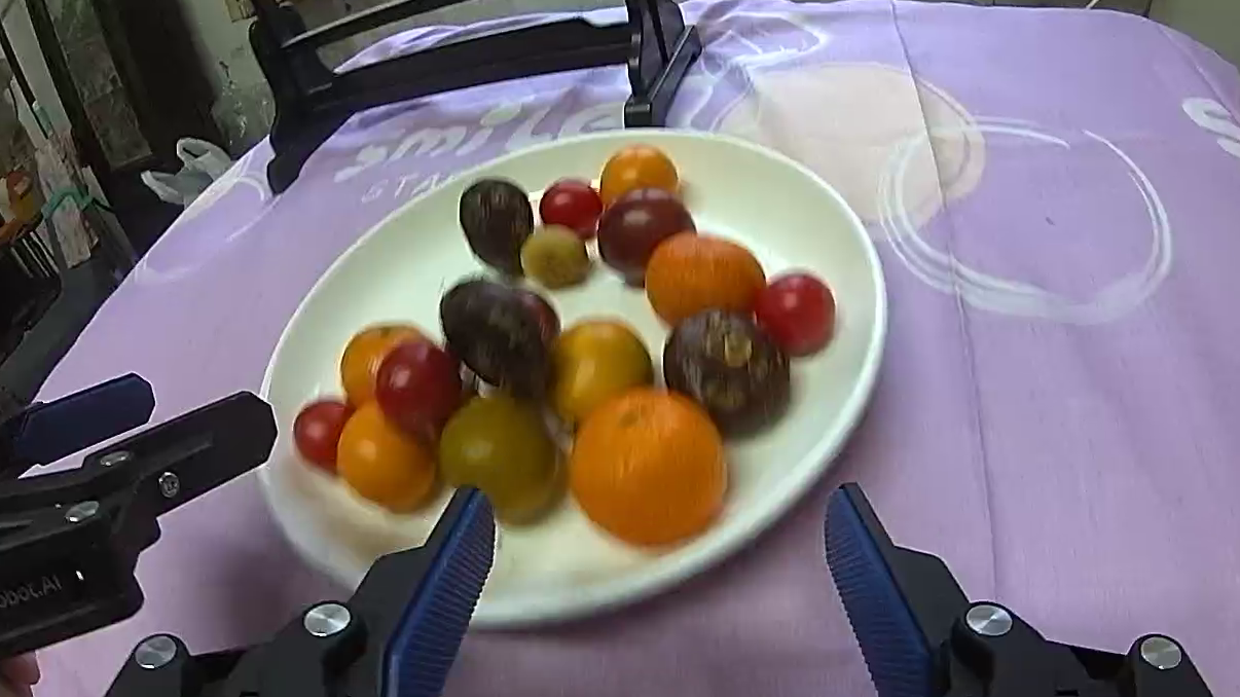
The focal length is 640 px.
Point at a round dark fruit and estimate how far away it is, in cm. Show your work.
Pixel: (723, 363)
Endpoints: (679, 325), (777, 417)
Size in pixels = √((777 − 679)² + (417 − 325)²) = 134 px
Actual size ≈ 4.3 cm
Depth = focal length × actual size ÷ size in pixels = 640 × 4.3 ÷ 134 = 20.5 cm
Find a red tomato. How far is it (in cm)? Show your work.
Pixel: (792, 307)
Endpoints: (769, 282), (828, 341)
Size in pixels = √((828 − 769)² + (341 − 282)²) = 83 px
Actual size ≈ 2.9 cm
Depth = focal length × actual size ÷ size in pixels = 640 × 2.9 ÷ 83 = 22.4 cm
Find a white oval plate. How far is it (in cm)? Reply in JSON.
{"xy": [557, 567], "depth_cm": 18.3}
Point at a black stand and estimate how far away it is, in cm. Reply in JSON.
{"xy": [655, 43], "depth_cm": 38.4}
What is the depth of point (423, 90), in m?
0.464
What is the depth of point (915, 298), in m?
0.239
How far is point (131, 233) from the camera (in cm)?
139.3
